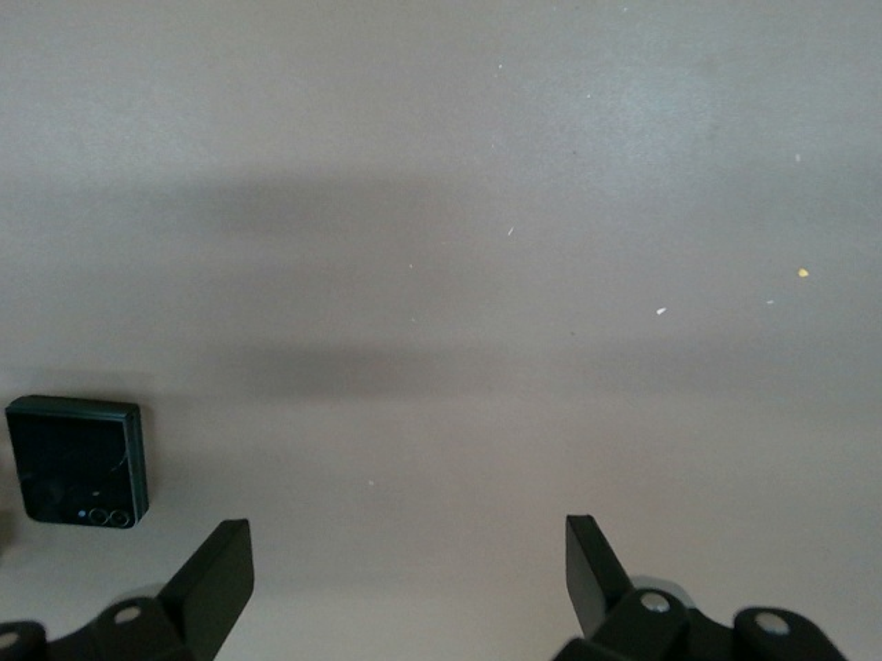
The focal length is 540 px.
Query: Depth reading at the phone at column 77, row 460?
Result: ~12.8 inches
Query: Is the phone at column 77, row 460's width bigger than 5 inches? Yes or no?
Result: no
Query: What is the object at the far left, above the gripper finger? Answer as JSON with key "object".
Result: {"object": "folded flip phone"}
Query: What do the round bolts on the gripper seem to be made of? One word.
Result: Metal
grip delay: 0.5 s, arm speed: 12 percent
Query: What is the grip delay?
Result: 0.5 seconds
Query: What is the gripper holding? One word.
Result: Nothing
